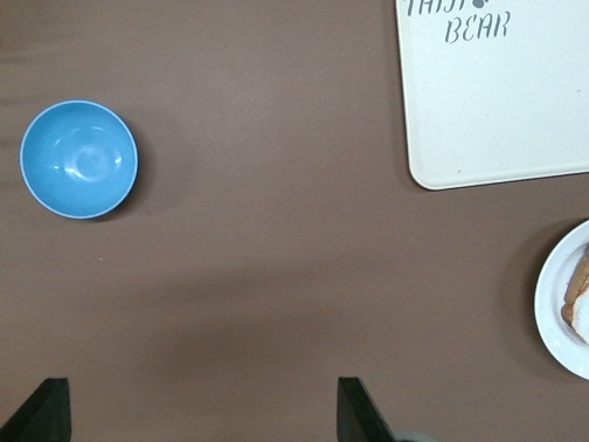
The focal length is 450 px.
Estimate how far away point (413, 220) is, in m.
0.578
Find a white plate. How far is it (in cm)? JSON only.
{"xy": [579, 357], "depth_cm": 58.0}
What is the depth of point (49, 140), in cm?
53.5
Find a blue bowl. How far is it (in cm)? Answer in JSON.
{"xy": [78, 151], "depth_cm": 55.4}
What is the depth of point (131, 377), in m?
0.594
